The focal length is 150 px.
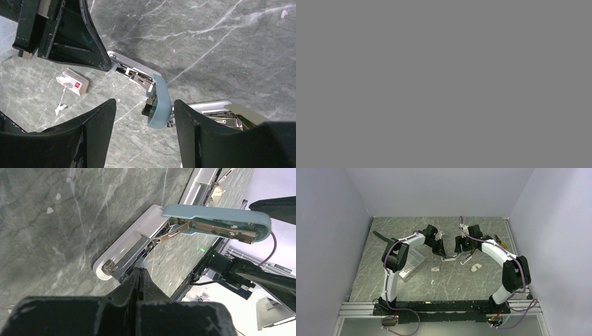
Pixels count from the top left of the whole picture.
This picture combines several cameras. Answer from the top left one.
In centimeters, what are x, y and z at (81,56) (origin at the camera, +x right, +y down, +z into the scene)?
(-8.8, -3.4, 19.0)

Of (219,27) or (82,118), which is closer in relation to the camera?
(82,118)

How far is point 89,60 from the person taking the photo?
19.8cm

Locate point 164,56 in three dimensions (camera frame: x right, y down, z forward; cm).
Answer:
(2.1, -4.1, 23.8)

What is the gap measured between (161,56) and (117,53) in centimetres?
7.6

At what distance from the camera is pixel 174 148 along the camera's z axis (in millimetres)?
263

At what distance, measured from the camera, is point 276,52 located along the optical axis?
19.3cm

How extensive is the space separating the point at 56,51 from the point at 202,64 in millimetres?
192

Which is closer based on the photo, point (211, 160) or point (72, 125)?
point (211, 160)

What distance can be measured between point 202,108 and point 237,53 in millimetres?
90

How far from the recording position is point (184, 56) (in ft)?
0.751

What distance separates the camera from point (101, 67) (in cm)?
21.2

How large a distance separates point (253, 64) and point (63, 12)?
0.236m

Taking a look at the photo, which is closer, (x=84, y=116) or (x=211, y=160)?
(x=211, y=160)

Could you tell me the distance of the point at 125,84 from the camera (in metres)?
0.267

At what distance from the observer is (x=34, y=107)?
1.157 feet

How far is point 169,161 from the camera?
27.1cm
